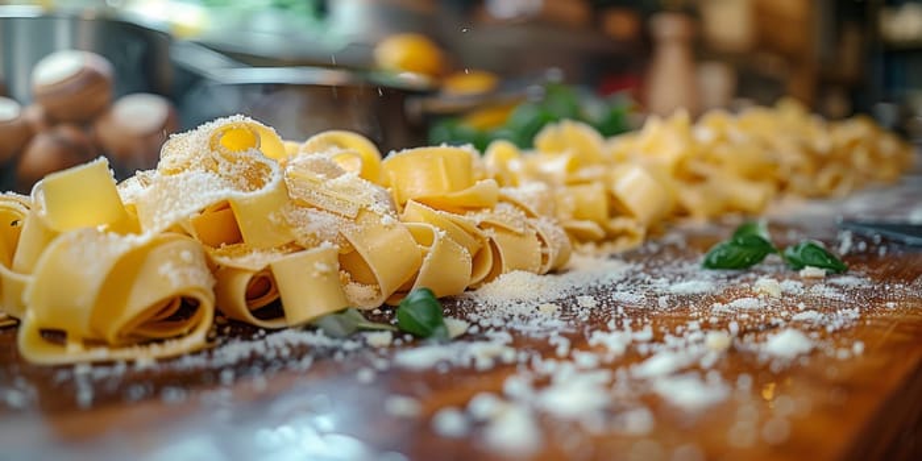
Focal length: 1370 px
line length the yellow lemon @ (410, 54) to the pepper grinder @ (672, 66): 559 millimetres.
measured depth of the yellow lemon @ (410, 54): 1241 millimetres.
the pepper grinder @ (672, 66) minus the basil sprig @ (761, 246) depth: 1104 millimetres.
the spot at (45, 28) depth (from camera): 771 millimetres.
